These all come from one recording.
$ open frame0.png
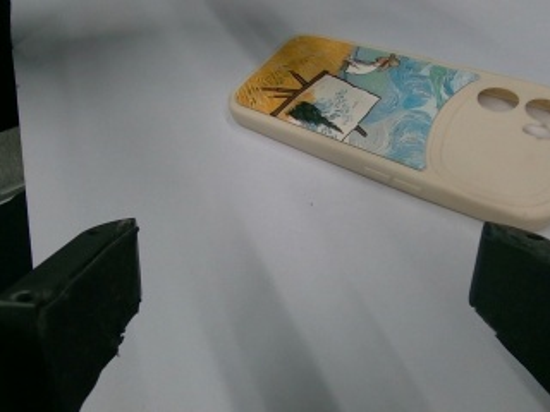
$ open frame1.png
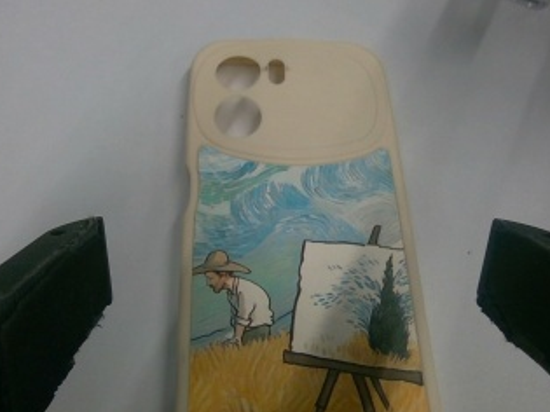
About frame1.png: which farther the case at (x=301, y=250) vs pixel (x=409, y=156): pixel (x=409, y=156)
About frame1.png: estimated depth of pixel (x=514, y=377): 13.4 cm
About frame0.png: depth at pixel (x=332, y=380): 13.2 cm
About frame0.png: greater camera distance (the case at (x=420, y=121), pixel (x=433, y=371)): the case at (x=420, y=121)
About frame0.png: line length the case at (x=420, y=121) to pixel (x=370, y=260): 7.3 cm
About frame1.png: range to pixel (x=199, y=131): 14.4 cm
